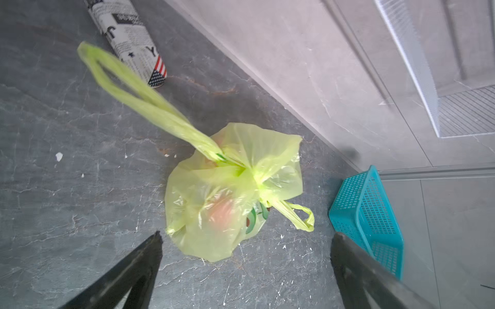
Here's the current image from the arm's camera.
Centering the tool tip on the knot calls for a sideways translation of 0.3cm right.
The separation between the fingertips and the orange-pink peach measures 13.3cm.
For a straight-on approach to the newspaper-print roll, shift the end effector 18.0cm left and 11.4cm up.
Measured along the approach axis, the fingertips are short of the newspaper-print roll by 24.5cm.
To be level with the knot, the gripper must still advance 14.0cm.
